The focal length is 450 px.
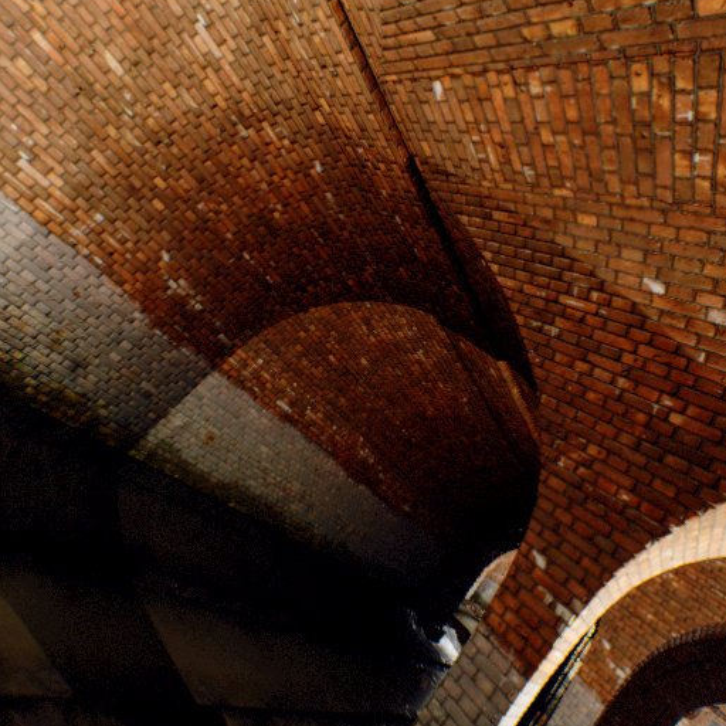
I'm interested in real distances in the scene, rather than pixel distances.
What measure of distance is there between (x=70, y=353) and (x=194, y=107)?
3.07 m

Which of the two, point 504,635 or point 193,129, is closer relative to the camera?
point 504,635

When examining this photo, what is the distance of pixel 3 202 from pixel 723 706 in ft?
95.6

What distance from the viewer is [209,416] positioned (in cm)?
666

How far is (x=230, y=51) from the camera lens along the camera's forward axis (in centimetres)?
395

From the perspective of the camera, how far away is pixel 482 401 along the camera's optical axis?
8042 millimetres

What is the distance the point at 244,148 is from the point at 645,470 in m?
4.68

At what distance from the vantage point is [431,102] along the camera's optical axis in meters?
3.14

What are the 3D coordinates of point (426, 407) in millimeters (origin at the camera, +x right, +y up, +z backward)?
(1207, -848, -8763)

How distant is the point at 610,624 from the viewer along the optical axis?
7.03 metres

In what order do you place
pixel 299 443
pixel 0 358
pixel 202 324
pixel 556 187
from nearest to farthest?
pixel 556 187, pixel 0 358, pixel 202 324, pixel 299 443

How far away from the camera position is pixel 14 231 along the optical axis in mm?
4462

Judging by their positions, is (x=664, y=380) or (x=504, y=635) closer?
(x=664, y=380)

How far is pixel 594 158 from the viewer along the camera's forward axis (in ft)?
8.58

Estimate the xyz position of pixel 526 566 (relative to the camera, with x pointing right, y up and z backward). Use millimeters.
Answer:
(1246, -1546, -3516)

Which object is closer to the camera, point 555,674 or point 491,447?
point 491,447

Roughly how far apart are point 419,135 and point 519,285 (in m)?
1.44

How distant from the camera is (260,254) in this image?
5.79m

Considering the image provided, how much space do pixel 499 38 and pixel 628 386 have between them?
2.37 meters

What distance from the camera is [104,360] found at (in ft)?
17.9

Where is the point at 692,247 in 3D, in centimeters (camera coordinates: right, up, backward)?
(189, 67, -259)

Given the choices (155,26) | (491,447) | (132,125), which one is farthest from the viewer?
(491,447)

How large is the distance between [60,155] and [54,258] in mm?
1045
